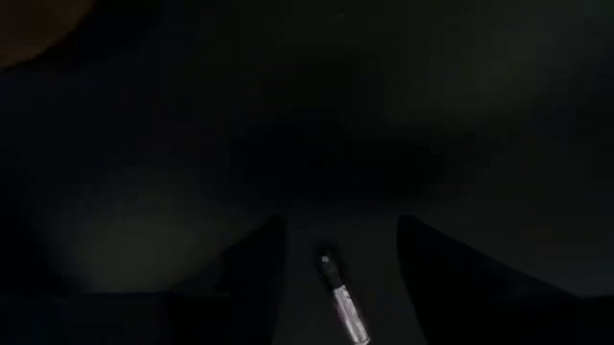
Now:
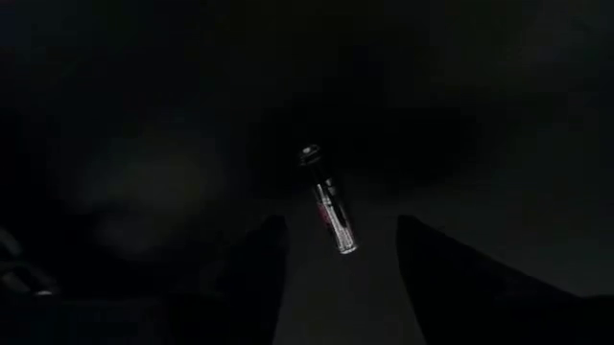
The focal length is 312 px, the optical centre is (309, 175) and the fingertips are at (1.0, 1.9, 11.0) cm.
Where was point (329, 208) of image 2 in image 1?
[344, 304]
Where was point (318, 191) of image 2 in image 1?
[335, 296]
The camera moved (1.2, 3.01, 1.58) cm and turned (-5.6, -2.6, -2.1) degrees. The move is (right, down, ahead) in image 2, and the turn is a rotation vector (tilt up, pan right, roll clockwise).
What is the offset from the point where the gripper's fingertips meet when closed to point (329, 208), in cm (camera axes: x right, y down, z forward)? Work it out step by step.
Same point in image 1: (344, 304)
Lens distortion: small
Corrected for the turn = (344, 304) rotated by (5.6, 2.6, 2.1) degrees = (353, 272)
Shift in y = 272 - 208 = 64 px
Pixels from centre = 272 - 175 = 97 px
Depth = (focal length * move down - pixels from centre * move ahead) / shift = (312 * 3.01 - 97 * 1.58) / 64 = (939.12 - 153.26) / 64 = 785.86 / 64 = 12.3 cm
Right of the camera = (x - centre x) * depth / focal length = (329 - 309) * 12.3 / 312 = 0.8 cm
Down from the camera = (y - centre y) * depth / focal length = (208 - 175) * 12.3 / 312 = 1.3 cm
From the fingertips = (right, down, depth) - fingertips = (0.8, 1.3, 12.3) - (1.0, 1.9, 11.0) = (-0.2, -0.6, 1.3) cm
Would the fingertips close on that exact spot? maybe
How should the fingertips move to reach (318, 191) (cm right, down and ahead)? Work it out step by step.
Same point in image 1: (335, 296)
Lens distortion: small
Corrected for the turn = (335, 296) rotated by (5.6, 2.6, 2.1) degrees = (344, 264)
Shift in y = 264 - 191 = 73 px
Pixels from centre = 264 - 175 = 89 px
Depth = (focal length * move down - pixels from centre * move ahead) / shift = (312 * 3.01 - 89 * 1.58) / 73 = (939.12 - 140.62) / 73 = 798.5 / 73 = 10.9 cm
Right of the camera = (x - centre x) * depth / focal length = (318 - 309) * 10.9 / 312 = 0.3 cm
Down from the camera = (y - centre y) * depth / focal length = (191 - 175) * 10.9 / 312 = 0.6 cm
From the fingertips = (right, down, depth) - fingertips = (0.3, 0.6, 10.9) - (1.0, 1.9, 11.0) = (-0.7, -1.3, -0.1) cm
Would the fingertips close on that exact spot? maybe
